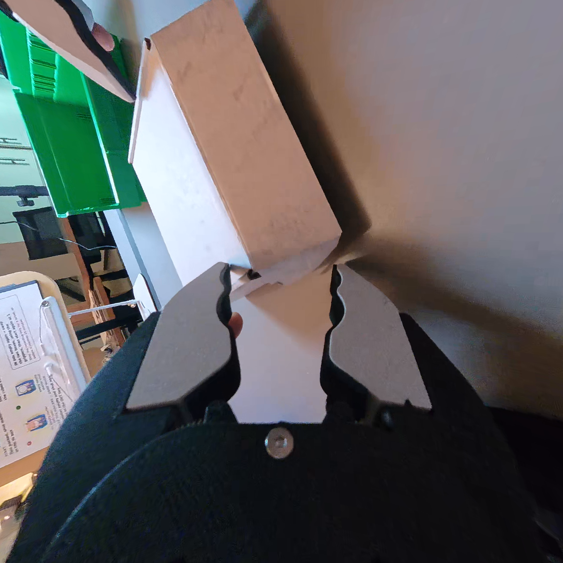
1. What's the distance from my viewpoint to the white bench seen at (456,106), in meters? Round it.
Roughly 0.09 meters.
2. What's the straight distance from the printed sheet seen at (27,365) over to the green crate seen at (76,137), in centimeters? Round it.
Close to 43 centimeters.
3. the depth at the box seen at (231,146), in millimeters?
Close to 123 millimeters.
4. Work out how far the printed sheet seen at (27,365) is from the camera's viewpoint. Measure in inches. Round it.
Somewhere near 16 inches.
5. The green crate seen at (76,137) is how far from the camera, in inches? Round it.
Roughly 18 inches from the viewpoint.
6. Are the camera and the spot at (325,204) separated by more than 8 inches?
nope
